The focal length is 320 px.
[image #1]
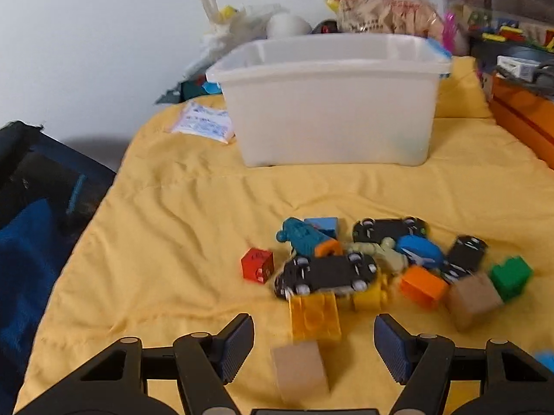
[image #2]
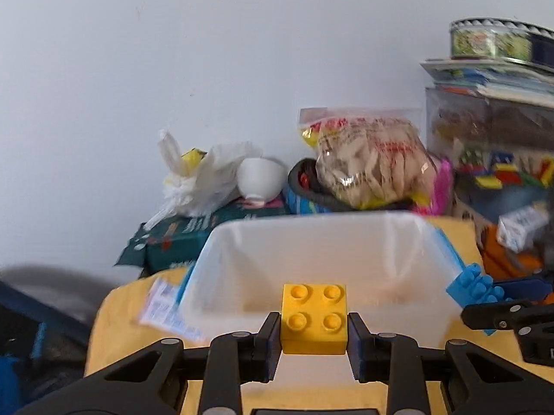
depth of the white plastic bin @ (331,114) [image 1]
around 34.3 cm
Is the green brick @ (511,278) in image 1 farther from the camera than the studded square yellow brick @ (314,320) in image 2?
yes
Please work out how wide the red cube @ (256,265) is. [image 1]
around 2.9 cm
